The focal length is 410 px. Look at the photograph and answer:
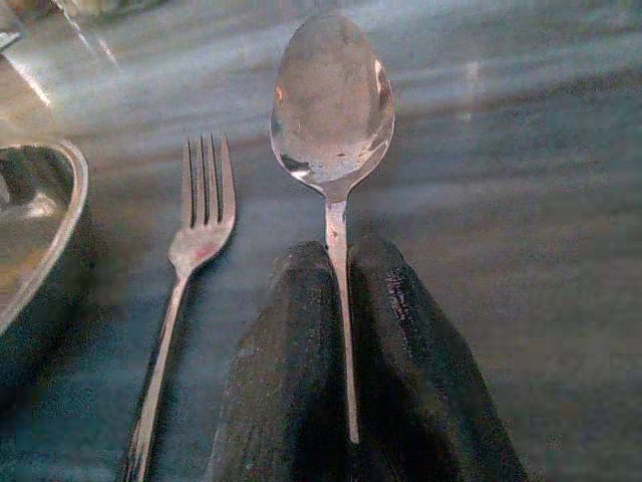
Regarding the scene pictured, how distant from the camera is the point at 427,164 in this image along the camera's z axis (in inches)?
5.51

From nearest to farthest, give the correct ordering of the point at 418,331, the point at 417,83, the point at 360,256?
1. the point at 418,331
2. the point at 360,256
3. the point at 417,83

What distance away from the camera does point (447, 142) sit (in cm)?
14.5

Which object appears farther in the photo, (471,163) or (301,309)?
(471,163)

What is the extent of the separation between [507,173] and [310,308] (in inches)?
3.51

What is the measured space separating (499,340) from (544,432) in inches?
0.80

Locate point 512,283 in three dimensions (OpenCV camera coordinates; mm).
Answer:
(49, 12, 102)

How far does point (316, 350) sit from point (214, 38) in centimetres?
30.6

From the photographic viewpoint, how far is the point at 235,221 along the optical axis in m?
0.15

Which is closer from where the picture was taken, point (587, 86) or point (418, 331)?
point (418, 331)

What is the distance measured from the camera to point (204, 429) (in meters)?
0.10

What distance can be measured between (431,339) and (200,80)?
24.2 cm

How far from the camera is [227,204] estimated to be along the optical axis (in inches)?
6.17

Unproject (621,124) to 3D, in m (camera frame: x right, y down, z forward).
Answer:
(0.094, -0.035, 0.126)

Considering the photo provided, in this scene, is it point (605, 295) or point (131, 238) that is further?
point (131, 238)

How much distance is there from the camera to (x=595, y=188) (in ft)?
0.37

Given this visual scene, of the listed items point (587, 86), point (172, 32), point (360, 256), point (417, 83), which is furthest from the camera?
point (172, 32)

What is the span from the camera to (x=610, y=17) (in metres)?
0.17

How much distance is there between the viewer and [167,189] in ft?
0.58

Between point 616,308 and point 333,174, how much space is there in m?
0.08

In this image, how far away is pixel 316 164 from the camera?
128mm

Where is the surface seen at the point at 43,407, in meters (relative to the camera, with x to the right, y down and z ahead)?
(-0.083, 0.051, 0.121)

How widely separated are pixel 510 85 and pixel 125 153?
0.19 meters
